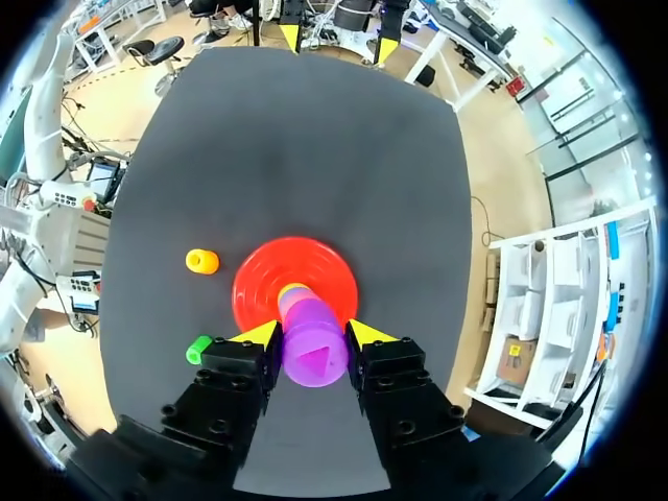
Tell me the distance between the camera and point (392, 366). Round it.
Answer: 3 inches.
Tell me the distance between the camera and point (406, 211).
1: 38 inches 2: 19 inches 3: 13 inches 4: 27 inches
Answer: 3
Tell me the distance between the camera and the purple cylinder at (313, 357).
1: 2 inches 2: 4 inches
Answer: 2
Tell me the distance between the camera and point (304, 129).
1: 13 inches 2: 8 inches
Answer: 1
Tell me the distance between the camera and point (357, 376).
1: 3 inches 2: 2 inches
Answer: 1
